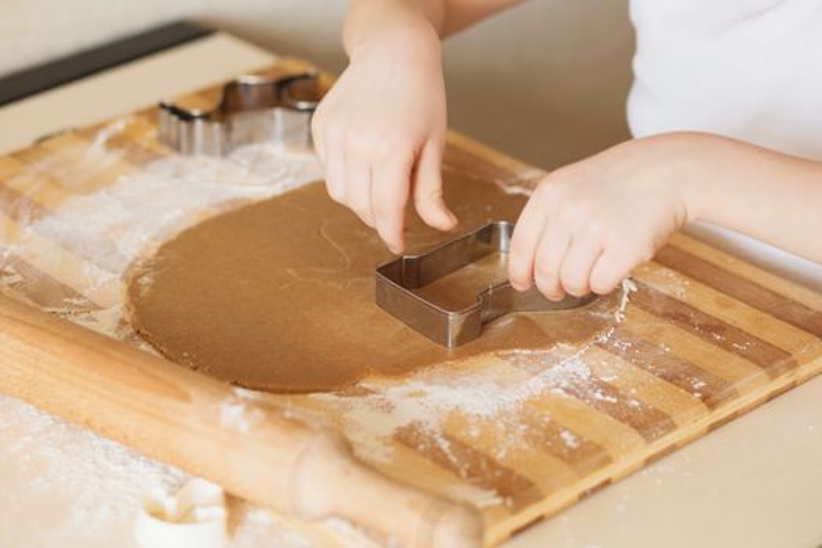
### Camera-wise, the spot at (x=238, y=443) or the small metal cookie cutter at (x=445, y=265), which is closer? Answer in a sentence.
The spot at (x=238, y=443) is the nearer one.

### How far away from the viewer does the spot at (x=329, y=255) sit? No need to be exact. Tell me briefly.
1.00m or so.

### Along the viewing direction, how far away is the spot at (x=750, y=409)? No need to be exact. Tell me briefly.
Close to 0.91m.

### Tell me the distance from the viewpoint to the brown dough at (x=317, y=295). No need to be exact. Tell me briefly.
0.97m from the camera.

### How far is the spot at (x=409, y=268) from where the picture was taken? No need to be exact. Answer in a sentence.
The camera is 0.97m from the spot at (x=409, y=268).

